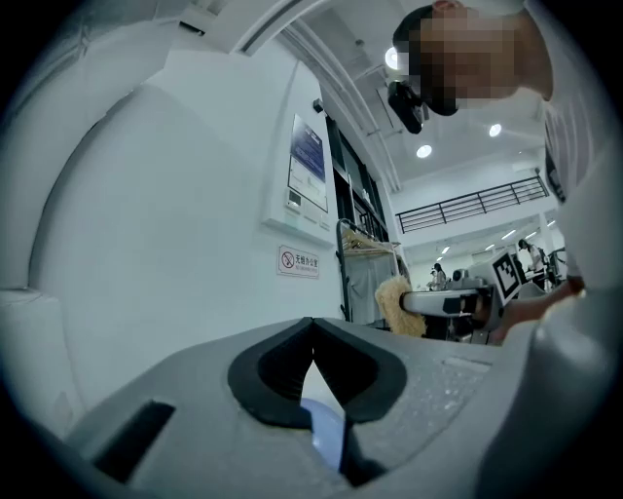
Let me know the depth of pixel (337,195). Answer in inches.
81.8 inches

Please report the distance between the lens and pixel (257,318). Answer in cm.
41.1 centimeters

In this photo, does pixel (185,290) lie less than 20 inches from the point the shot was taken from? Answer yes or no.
yes

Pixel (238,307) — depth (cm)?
37.6 centimeters

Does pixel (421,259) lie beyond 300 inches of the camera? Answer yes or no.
no

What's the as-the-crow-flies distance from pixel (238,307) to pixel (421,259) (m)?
6.866 meters

